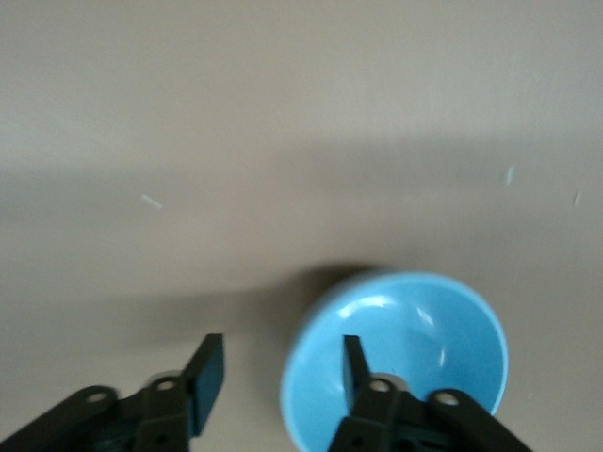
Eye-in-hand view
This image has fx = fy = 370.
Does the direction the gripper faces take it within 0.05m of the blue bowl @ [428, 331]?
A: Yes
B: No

B

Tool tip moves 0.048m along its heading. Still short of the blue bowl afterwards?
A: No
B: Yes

B

